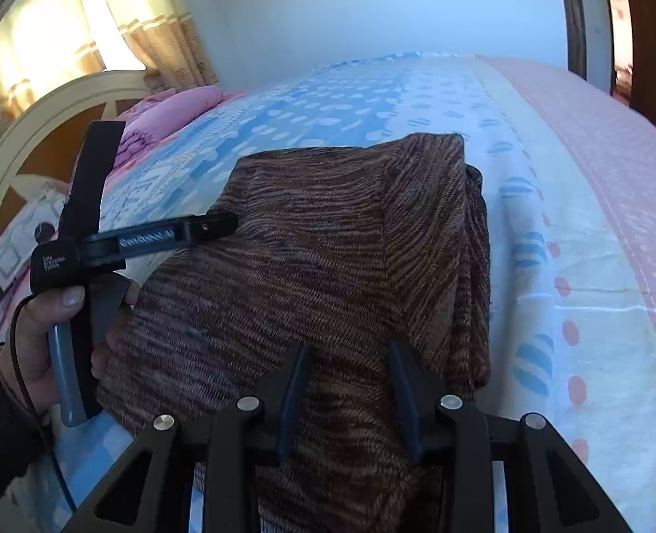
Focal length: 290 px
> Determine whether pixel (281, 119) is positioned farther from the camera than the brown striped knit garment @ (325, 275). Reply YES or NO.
YES.
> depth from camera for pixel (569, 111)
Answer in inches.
11.2 in from the camera.
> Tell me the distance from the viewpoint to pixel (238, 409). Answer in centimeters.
Close to 7.2 cm.
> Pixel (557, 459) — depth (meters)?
Around 0.042 m.
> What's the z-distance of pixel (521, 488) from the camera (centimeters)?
Close to 4.2 cm.
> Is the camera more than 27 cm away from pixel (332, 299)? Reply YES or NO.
NO.
